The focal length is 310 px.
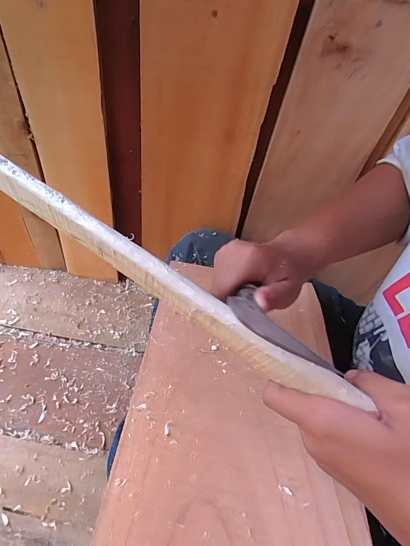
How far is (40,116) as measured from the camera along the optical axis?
1.351 ft

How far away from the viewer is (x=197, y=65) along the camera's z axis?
37.9cm

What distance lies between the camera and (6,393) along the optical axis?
0.477m

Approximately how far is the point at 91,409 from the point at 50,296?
0.258 m

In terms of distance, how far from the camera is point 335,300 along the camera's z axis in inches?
19.17

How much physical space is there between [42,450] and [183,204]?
1.456 feet

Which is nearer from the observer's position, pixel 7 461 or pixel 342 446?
pixel 342 446

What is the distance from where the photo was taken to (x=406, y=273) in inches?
13.39

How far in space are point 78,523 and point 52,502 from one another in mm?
46

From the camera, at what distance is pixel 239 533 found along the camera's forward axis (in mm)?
237

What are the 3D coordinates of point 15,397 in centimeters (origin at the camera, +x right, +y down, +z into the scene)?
(-32.8, 21.3, 47.5)

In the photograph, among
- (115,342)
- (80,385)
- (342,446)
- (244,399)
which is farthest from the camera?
(115,342)

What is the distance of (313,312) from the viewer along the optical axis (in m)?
0.414

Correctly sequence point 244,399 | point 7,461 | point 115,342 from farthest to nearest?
1. point 115,342
2. point 7,461
3. point 244,399

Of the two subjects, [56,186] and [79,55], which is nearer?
[79,55]

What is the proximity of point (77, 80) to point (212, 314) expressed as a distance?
1.214 ft

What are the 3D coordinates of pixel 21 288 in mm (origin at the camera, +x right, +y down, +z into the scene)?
(-406, 36, 613)

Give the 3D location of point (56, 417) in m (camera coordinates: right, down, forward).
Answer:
(-0.251, 0.239, 0.470)

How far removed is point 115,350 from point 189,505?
0.362 m

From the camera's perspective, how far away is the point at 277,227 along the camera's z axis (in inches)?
21.06

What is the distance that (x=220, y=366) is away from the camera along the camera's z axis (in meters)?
0.339

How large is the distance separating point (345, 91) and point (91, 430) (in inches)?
23.06

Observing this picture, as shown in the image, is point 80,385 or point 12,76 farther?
point 80,385
